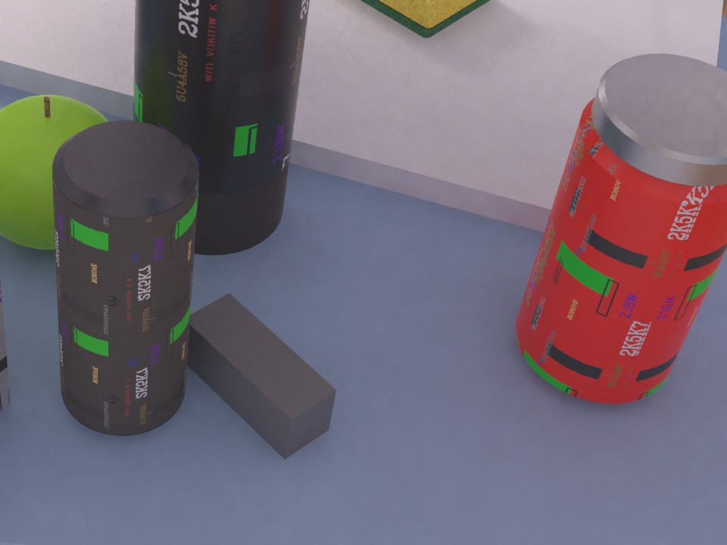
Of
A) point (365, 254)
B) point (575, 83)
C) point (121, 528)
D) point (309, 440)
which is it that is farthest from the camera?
point (575, 83)

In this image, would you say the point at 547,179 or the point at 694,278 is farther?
the point at 547,179

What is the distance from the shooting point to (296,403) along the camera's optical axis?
55.1cm

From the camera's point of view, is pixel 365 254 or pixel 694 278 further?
pixel 365 254

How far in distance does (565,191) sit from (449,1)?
0.243m

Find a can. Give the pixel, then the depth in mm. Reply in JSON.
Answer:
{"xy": [124, 273], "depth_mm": 487}

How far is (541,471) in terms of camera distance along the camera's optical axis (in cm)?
57.8

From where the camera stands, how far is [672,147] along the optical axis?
50.7 cm

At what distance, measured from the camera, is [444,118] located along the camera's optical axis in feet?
2.356

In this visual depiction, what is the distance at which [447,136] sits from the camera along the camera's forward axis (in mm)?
707

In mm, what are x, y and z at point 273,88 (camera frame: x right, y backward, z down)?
(-40, -585, -81)

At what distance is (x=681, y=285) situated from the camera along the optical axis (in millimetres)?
552

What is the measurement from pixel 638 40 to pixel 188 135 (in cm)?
32.9

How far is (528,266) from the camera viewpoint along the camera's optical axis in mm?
668

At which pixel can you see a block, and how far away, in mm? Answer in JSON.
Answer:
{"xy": [259, 375], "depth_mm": 558}

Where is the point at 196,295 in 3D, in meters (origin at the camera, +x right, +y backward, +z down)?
(-0.079, -0.623, 0.011)

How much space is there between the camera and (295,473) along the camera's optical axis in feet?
1.834

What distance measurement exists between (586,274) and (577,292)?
0.012 meters

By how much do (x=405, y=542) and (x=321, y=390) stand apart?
0.236ft
